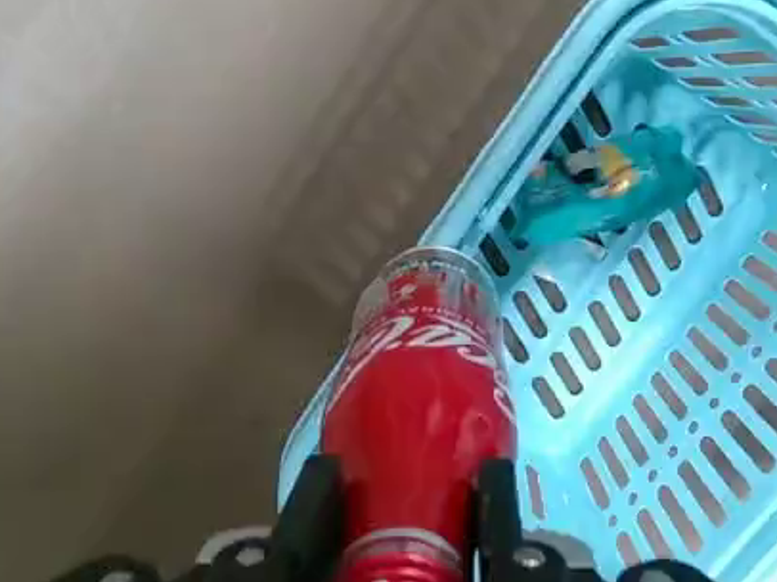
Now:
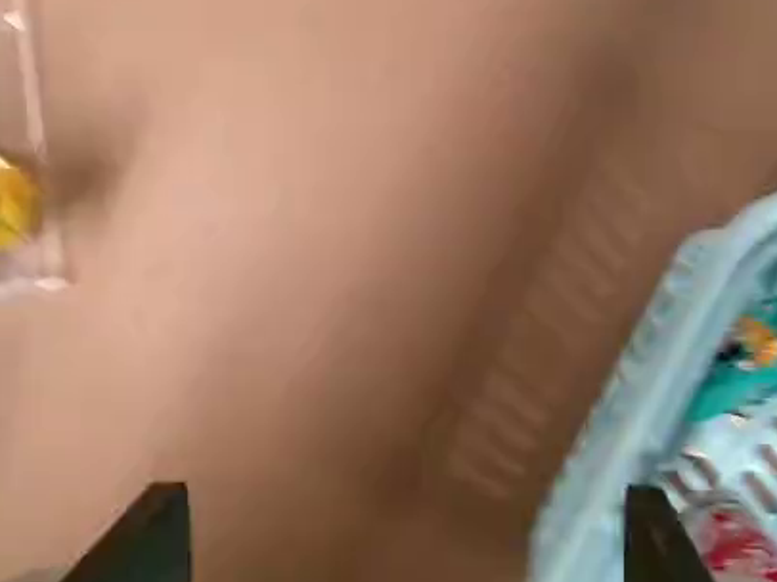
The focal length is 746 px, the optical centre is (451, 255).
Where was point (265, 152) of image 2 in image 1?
out of view
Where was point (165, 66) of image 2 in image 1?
out of view
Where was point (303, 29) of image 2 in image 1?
out of view
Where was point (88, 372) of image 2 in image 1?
out of view
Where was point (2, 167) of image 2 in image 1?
out of view
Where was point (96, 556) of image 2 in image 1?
on the gripper
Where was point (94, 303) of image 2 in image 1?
out of view
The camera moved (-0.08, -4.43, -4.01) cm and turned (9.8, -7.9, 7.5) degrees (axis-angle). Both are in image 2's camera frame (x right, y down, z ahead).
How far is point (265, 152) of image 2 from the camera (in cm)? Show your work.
Same point in image 1: out of view, so can't triangulate
Estimated depth ≈ 49.3 cm
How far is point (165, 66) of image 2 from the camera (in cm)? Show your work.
Same point in image 1: out of view, so can't triangulate
Estimated depth ≈ 48.8 cm
